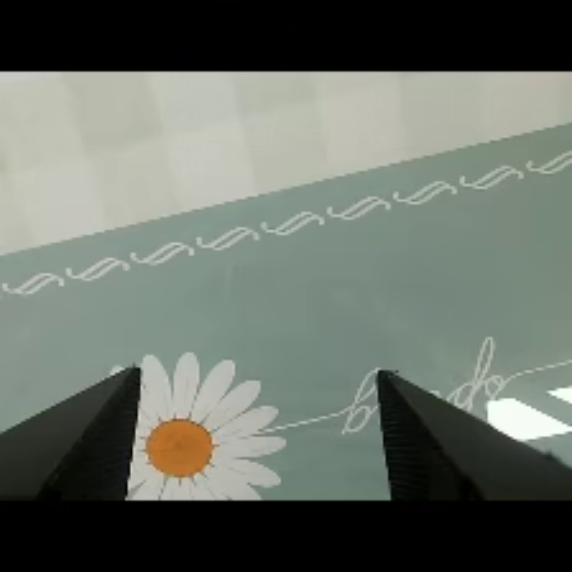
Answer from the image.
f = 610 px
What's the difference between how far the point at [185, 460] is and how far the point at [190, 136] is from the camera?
Around 5.2 centimeters, I think.
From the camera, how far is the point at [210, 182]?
I'd estimate 31.1 centimeters.
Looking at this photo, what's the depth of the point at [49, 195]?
Around 30.8 centimeters.
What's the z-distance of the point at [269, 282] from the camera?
The depth is 32.7 centimeters.
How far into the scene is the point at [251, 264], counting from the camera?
Close to 32.4 centimeters.
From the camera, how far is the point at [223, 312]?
Maybe 33.1 centimeters.
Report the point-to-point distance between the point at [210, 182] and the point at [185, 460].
I'd say 16.1 centimeters.
